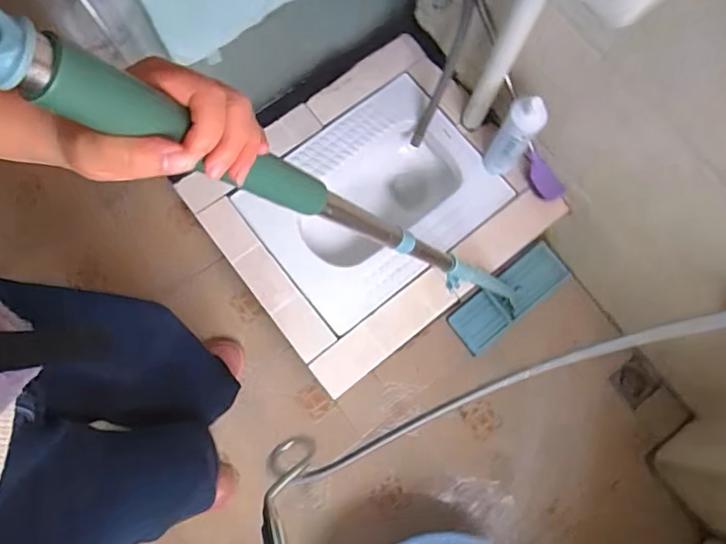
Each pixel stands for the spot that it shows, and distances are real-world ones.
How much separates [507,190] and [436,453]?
2.249 feet

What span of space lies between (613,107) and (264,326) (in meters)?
0.904

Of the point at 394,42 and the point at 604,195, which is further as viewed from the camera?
the point at 394,42

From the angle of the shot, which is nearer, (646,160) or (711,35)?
(711,35)

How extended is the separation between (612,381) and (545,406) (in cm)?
17.9

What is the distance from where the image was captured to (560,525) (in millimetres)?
1228

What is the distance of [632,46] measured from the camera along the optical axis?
0.809m

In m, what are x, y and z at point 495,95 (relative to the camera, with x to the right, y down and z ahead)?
(0.295, -0.393, 1.121)

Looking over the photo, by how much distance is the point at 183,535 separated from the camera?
1136 millimetres

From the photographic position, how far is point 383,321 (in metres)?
1.142

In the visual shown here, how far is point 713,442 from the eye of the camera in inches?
47.00

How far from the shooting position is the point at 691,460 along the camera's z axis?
1.201 m

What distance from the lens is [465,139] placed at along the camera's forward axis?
126.2 cm

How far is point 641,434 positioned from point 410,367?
599mm

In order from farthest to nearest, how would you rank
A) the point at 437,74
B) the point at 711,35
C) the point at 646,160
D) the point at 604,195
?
the point at 437,74
the point at 604,195
the point at 646,160
the point at 711,35

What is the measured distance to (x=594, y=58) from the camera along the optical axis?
86.2cm

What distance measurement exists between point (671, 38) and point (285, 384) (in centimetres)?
105.7

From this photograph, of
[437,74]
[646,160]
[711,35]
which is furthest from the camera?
[437,74]

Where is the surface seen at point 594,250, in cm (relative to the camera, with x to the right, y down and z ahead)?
(55.9, -5.3, 122.0)

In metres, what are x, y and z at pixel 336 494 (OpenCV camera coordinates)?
(-0.063, 0.536, 1.213)

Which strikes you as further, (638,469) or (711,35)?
(638,469)

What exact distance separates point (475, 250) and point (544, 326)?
31.0 cm

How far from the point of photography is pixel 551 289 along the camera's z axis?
4.405 ft
